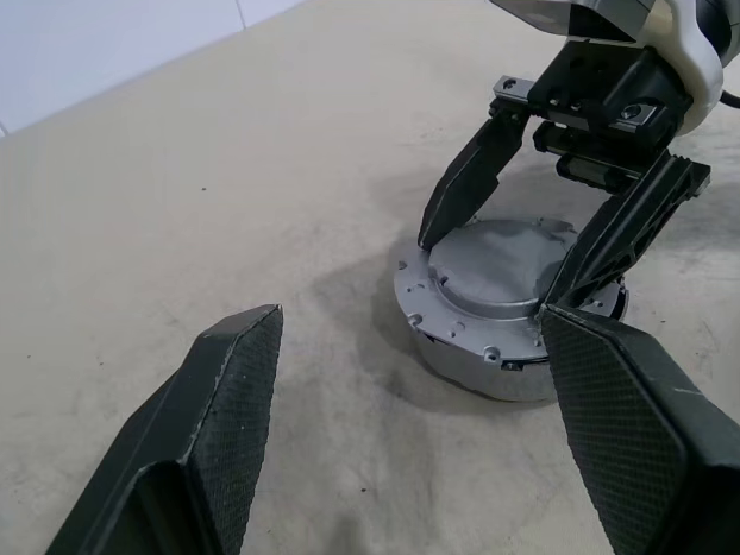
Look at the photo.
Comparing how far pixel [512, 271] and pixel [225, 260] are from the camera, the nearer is pixel [512, 271].
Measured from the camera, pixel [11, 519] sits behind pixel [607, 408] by 108 mm.
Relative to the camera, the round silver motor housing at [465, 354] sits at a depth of 175 mm.
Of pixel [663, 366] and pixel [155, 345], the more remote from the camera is pixel [155, 345].
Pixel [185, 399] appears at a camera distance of 66 mm.
